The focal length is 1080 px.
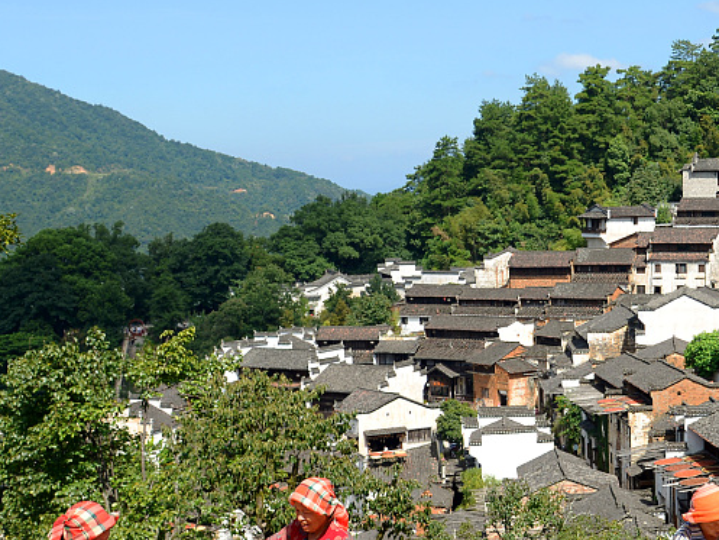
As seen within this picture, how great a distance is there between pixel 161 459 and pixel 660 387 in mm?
22837

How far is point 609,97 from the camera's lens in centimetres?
6772

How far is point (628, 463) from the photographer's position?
98.1 ft

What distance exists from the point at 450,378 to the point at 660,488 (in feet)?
60.9

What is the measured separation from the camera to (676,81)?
7036cm

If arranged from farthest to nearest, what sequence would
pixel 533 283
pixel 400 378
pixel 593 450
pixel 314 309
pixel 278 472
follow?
1. pixel 314 309
2. pixel 533 283
3. pixel 400 378
4. pixel 593 450
5. pixel 278 472

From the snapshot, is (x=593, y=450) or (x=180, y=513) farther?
(x=593, y=450)

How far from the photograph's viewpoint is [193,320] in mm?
68774

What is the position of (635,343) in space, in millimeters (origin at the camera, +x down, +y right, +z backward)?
(2755, 10493, -40009)

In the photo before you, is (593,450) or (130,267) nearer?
(593,450)

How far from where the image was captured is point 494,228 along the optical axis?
63.9m

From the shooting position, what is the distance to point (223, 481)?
1083cm

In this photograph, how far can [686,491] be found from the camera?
2426 centimetres

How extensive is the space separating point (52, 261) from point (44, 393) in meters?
53.1

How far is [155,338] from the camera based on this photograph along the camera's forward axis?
6520 centimetres

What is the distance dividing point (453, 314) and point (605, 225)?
10.8 meters

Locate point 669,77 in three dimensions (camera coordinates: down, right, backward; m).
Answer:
(-12.96, 20.77, -71.82)

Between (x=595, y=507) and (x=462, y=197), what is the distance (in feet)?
155

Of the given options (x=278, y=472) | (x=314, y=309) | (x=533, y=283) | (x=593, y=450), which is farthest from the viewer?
(x=314, y=309)

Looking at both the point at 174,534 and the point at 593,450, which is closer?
the point at 174,534

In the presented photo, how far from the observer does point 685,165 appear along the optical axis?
6000 centimetres

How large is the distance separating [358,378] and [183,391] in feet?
99.2

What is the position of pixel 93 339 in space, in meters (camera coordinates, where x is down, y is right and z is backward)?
(0.82, -3.02, -12.87)
